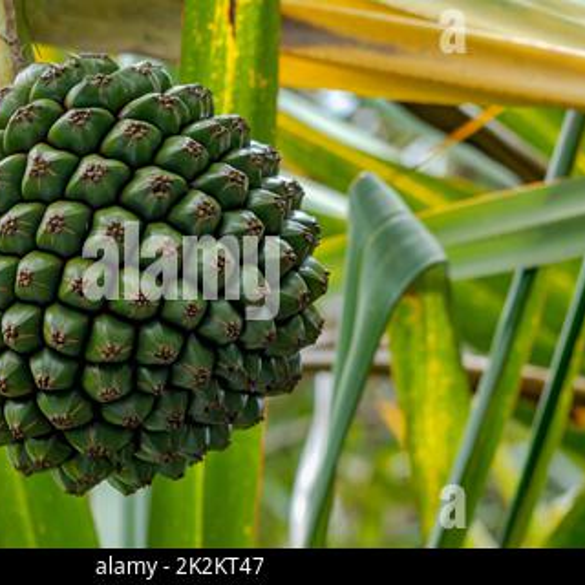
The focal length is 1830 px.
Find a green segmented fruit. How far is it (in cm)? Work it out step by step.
Position in the image: (48, 271)
Edges: (37, 66), (176, 476)
Apparent span = √((176 − 37)² + (476 − 66)²) = 433 px
Real span ≈ 17.5 cm
Depth = focal length × real span ÷ apparent span = 1830 × 17.5 ÷ 433 = 74.0 cm
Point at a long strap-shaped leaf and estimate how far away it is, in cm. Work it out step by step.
Position in the image: (366, 319)
Edges: (300, 545), (395, 194)
Apparent span = √((395 − 300)² + (545 − 194)²) = 364 px
Real span ≈ 18.9 cm
Depth = focal length × real span ÷ apparent span = 1830 × 18.9 ÷ 364 = 95.0 cm
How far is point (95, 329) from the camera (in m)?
0.729
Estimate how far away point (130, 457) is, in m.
0.760
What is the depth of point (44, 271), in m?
0.731
